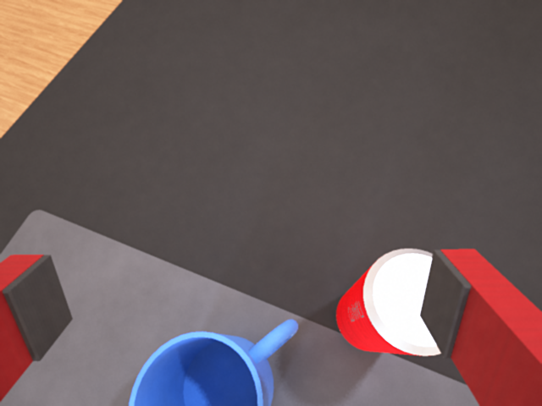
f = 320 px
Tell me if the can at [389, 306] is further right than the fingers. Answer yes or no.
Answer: yes
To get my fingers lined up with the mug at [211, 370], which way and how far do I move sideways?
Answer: 4.3 cm to the left
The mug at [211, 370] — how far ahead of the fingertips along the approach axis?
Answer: approximately 11.4 cm
